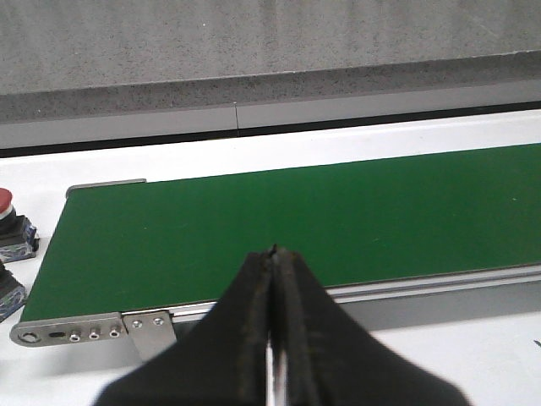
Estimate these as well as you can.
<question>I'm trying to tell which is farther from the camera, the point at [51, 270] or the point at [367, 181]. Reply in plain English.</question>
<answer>The point at [367, 181] is the more distant one.</answer>
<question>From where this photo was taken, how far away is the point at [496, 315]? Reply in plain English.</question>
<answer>0.369 meters, roughly.</answer>
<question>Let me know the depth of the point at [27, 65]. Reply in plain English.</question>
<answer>Around 0.571 meters.</answer>
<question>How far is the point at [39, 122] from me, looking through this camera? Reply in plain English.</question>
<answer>0.552 meters, roughly.</answer>
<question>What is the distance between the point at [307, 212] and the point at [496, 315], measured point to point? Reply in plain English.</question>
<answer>roughly 0.189 meters</answer>
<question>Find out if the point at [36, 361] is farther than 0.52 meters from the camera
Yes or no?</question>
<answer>no</answer>
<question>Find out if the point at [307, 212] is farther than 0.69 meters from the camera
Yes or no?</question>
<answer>no</answer>
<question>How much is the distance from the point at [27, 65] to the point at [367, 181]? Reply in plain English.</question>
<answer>Around 0.484 meters.</answer>
